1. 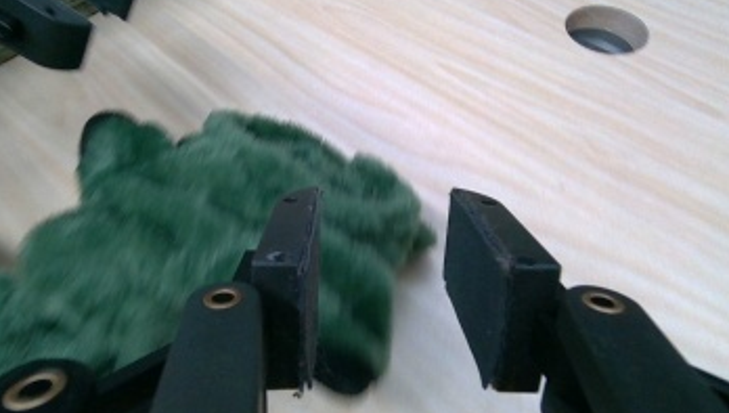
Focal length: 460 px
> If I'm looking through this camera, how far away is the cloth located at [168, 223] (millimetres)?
147
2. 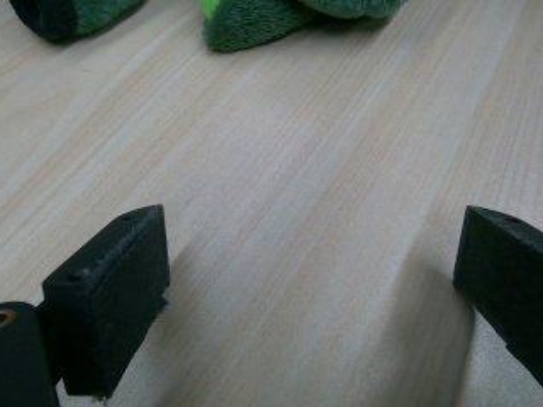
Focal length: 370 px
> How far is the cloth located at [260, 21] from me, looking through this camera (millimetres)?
134
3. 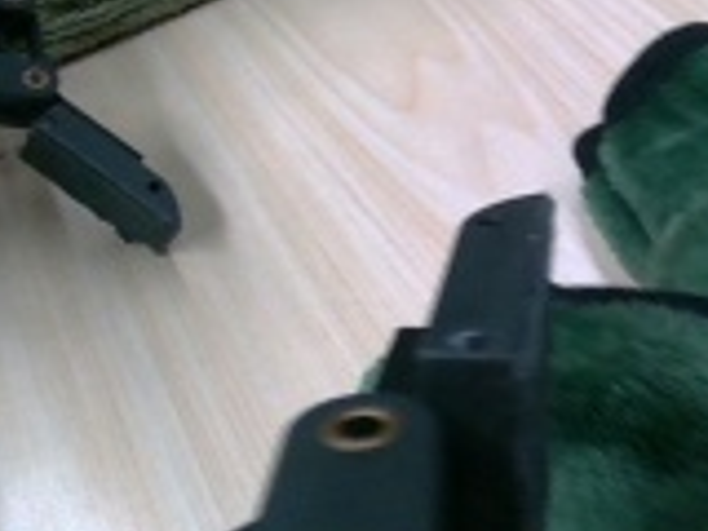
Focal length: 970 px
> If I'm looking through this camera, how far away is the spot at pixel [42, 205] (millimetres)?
287
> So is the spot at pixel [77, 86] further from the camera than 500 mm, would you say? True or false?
False.
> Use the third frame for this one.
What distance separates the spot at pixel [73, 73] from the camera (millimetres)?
321
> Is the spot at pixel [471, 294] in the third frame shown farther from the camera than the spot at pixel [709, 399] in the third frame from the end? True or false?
True.
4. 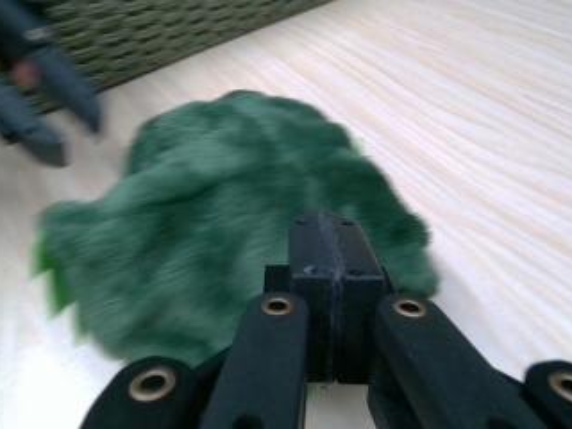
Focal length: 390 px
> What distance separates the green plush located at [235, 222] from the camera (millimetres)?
144
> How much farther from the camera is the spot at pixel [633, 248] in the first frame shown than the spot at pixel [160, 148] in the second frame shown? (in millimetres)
90
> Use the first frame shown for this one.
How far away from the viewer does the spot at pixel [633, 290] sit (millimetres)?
205
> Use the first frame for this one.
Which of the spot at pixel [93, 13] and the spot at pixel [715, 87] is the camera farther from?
spot at pixel [93, 13]
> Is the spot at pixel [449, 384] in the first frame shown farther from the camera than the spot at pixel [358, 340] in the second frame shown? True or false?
True.
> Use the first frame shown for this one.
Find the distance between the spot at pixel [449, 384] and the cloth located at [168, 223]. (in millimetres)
124
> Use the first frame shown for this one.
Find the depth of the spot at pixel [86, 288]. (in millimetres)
144
